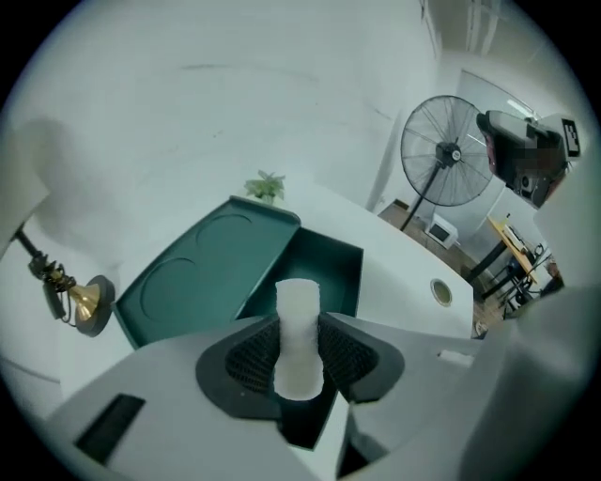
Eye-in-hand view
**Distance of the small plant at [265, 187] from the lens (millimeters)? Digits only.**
346

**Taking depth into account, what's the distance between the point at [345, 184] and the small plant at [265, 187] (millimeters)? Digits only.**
428

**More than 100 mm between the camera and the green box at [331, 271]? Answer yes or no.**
Yes.

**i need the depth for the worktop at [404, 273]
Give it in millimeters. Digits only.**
270

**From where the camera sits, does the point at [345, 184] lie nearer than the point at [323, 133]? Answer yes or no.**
No.

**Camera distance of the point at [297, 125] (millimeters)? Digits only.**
314

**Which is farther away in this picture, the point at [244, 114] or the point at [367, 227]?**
point at [367, 227]

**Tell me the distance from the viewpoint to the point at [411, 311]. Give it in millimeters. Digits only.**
213

